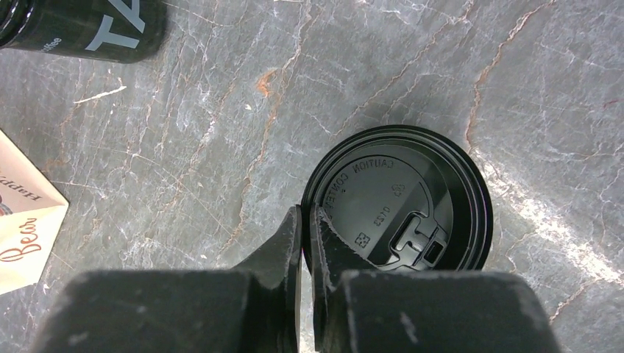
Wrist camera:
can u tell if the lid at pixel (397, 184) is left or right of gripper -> Right
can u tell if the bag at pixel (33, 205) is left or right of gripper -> Left
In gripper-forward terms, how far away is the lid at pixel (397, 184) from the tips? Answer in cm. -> About 1.2 cm
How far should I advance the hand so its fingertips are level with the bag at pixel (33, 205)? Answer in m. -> About 0.079 m
